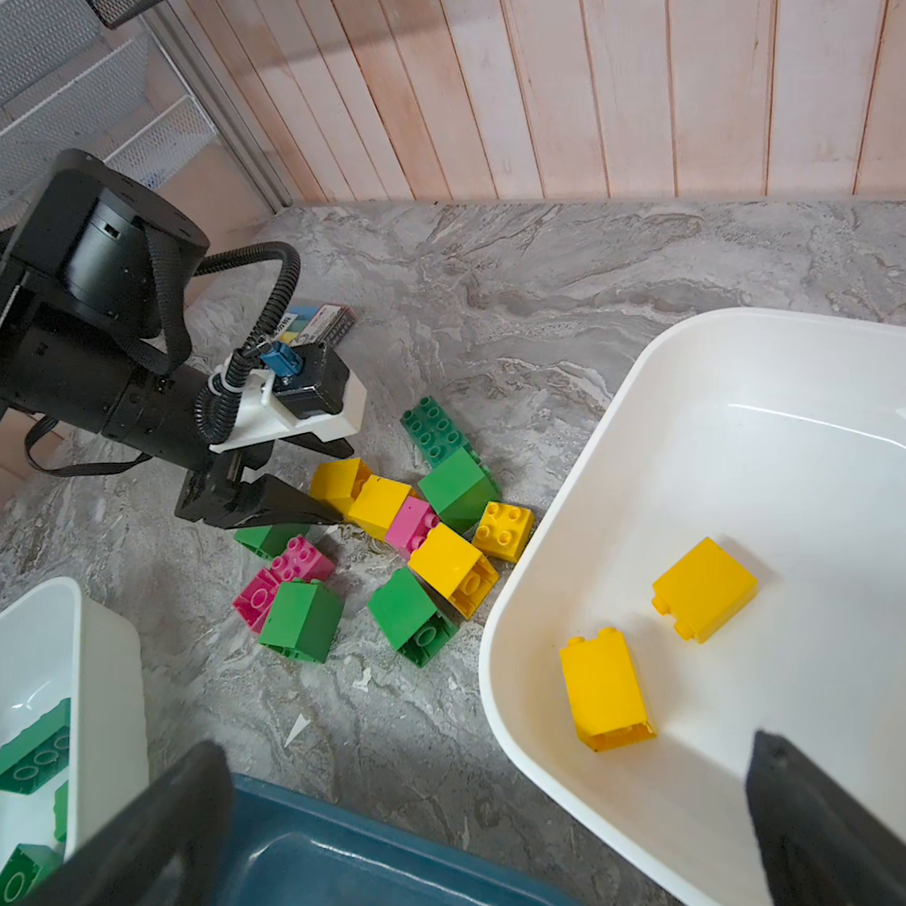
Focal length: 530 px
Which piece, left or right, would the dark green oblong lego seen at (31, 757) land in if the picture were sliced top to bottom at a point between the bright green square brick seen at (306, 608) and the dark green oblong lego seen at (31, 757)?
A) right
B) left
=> B)
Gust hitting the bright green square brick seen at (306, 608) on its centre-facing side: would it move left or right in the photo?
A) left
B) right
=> A)
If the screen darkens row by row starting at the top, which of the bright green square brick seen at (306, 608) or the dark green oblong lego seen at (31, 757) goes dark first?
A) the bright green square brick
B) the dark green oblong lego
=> A)
